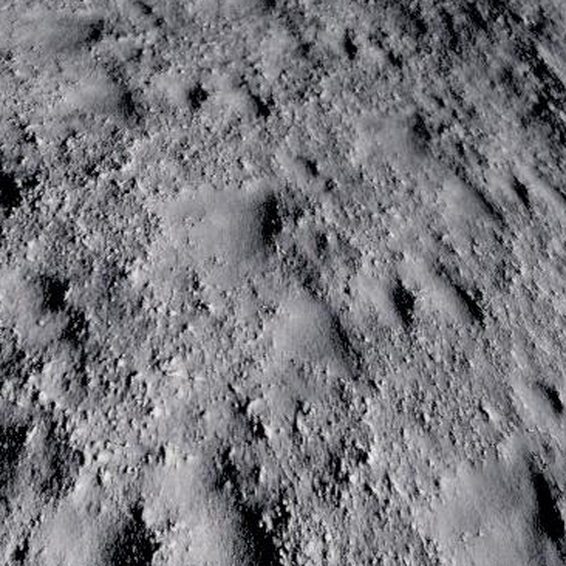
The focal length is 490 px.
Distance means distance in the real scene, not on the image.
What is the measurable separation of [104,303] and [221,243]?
1.60 meters

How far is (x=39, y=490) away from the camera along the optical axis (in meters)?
3.76

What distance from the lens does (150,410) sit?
14.5 ft

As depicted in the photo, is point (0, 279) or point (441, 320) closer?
point (0, 279)

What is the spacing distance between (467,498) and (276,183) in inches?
161

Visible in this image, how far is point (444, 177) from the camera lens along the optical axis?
8353mm

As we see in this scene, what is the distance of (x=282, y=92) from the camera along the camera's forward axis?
26.1ft

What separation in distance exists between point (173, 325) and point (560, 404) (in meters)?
4.71

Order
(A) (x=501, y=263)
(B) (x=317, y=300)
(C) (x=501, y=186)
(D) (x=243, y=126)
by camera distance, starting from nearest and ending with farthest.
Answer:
(B) (x=317, y=300), (D) (x=243, y=126), (A) (x=501, y=263), (C) (x=501, y=186)

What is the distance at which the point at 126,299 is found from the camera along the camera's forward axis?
4863mm

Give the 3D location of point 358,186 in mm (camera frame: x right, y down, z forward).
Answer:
(1070, -1458, 7370)

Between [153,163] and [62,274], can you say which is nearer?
[62,274]

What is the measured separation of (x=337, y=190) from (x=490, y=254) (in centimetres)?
243

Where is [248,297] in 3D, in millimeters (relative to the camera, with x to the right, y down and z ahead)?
(-408, 135, 5507)

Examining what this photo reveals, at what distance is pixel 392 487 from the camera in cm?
506

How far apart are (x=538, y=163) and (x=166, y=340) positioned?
8.34m

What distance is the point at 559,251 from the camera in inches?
333

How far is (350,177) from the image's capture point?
742cm

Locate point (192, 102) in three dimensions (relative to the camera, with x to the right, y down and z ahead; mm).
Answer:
(-1346, -2682, 6942)

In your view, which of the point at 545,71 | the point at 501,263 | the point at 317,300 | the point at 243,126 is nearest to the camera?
the point at 317,300

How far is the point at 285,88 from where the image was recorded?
26.4ft

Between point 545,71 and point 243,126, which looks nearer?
point 243,126

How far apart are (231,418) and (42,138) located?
3.87 meters
